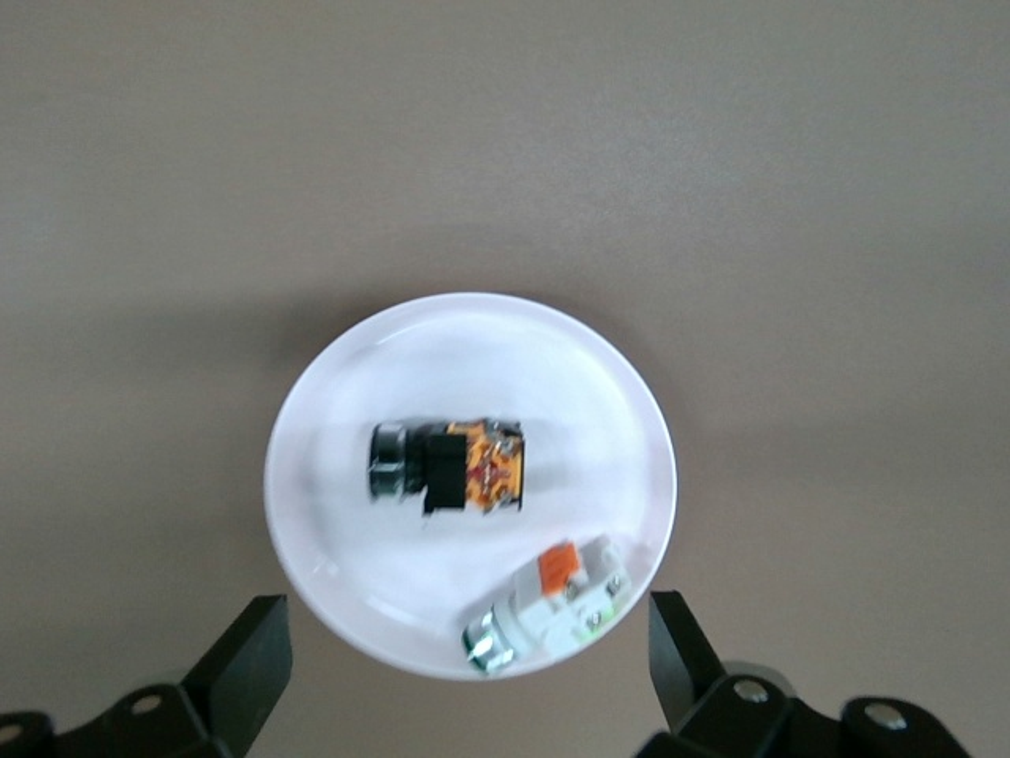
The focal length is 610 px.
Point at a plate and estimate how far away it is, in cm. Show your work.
Position in the image: (398, 577)
Endpoints: (265, 486), (676, 486)
Apparent span = 676 − 265 = 411 px
Actual span ≈ 18.6 cm
Depth = focal length × actual span ÷ apparent span = 610 × 18.6 ÷ 411 = 27.6 cm
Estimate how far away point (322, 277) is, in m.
0.27
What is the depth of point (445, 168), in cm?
26.1
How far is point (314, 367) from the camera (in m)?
0.26
